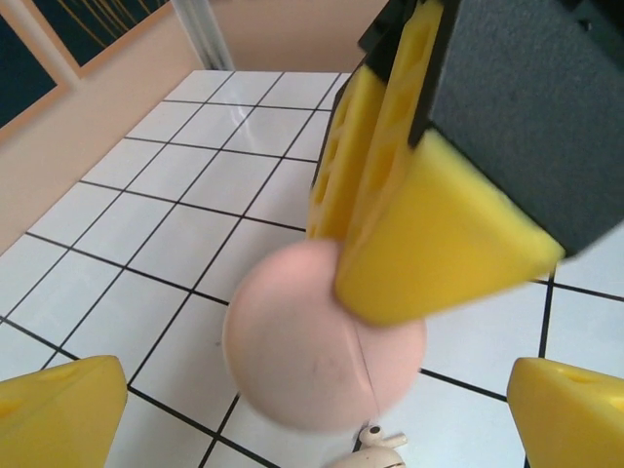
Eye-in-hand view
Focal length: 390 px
Question: Which is the closer of the two, the case located at [292, 341] or the spot at [465, 127]? Format: JSON
Answer: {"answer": "spot at [465, 127]"}

Question: How much distance separates the camera from the spot at [152, 360]? In cm, please. Format: JSON
Answer: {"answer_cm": 34.2}

Question: From where this photo was taken, how far away is the spot at [108, 34]? In cm, please. Format: JSON
Answer: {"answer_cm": 55.8}

Question: quick check: the spot at [222, 121] or the spot at [309, 184] closer to cam? Format: JSON
Answer: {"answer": "spot at [309, 184]"}

